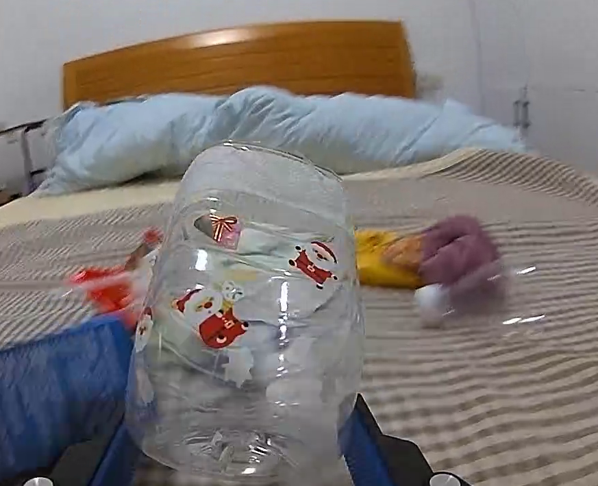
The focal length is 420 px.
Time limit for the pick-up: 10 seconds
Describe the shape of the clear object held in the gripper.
It is roughly cylindrical with rounded edges.
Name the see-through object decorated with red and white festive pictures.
a clear plastic jar
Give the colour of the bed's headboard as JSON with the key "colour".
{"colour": "brown"}
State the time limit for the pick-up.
The time limit for the pick-up is 10 seconds.
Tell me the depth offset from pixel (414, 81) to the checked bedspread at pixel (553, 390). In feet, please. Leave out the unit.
-5.9
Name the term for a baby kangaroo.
a joey
